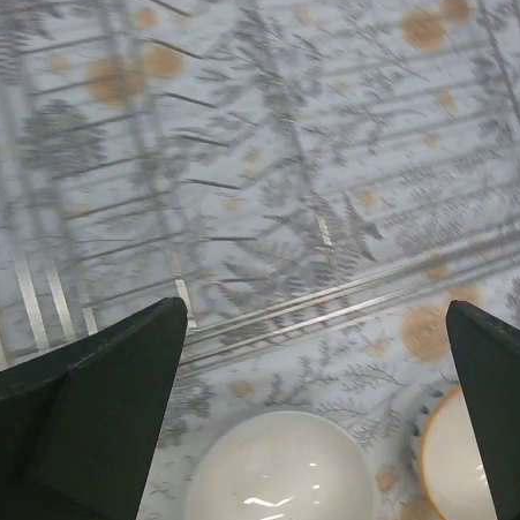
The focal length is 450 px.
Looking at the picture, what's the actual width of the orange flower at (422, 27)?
~0.04 meters
